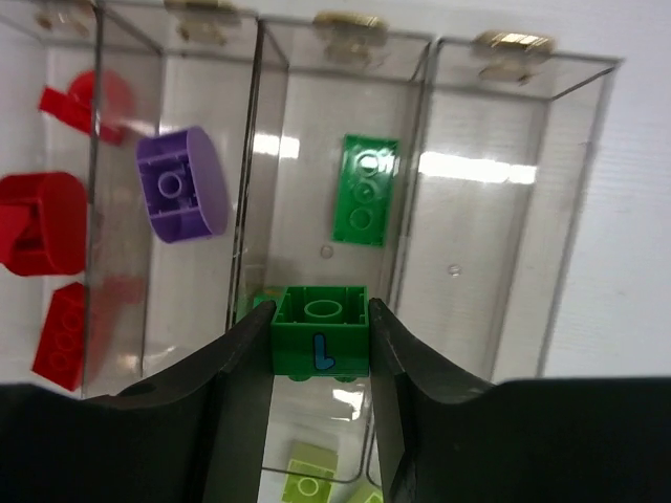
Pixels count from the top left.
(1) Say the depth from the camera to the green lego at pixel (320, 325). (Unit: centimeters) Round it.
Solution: I'd estimate 13cm.
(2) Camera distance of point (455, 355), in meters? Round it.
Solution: It's about 0.27m away.
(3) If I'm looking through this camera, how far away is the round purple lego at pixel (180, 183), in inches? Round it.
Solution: Approximately 9in.
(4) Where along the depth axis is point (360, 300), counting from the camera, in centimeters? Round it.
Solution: Its depth is about 15cm.
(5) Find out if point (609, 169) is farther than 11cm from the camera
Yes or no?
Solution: Yes
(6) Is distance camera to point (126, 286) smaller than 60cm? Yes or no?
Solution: Yes
